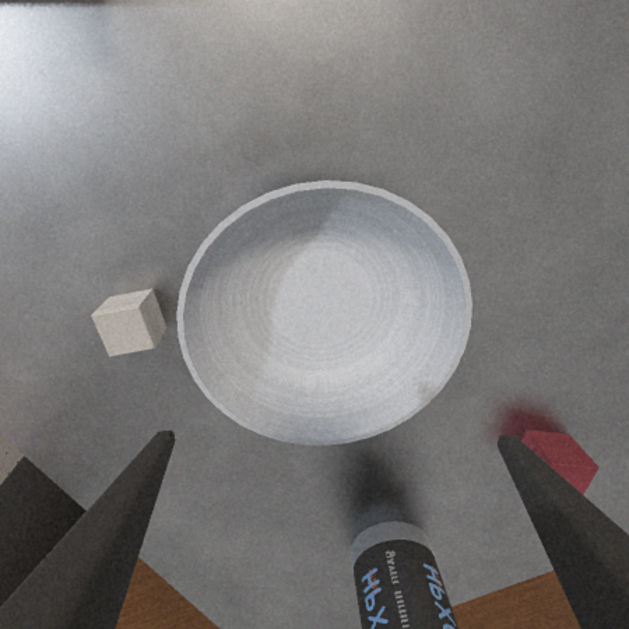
how far away is the block near (130, 322) from the camera in this shot
(A) 0.212 metres (B) 0.322 metres
(A) 0.212 metres
Checking: how far is the block near (130, 322) from the cube near (564, 456)?
(A) 0.278 metres (B) 0.185 metres
(A) 0.278 metres
So how far away from us is the bowl near (324, 312) in this picture?
(A) 1.974 metres (B) 0.979 metres (C) 0.486 metres (D) 0.241 metres
(D) 0.241 metres
At what distance from the camera does the cube near (564, 456) appear?
(A) 0.652 metres (B) 0.423 metres (C) 0.274 metres (D) 1.006 metres
(C) 0.274 metres
Depth of point (600, 141) from the viewer?
(A) 0.776 metres (B) 0.407 metres (C) 0.213 metres (D) 1.481 metres
(C) 0.213 metres
How far are point (227, 111) and the bowl near (324, 312) from each other?
(A) 0.497 metres (B) 1.020 metres (C) 0.118 metres (D) 0.242 metres
(C) 0.118 metres
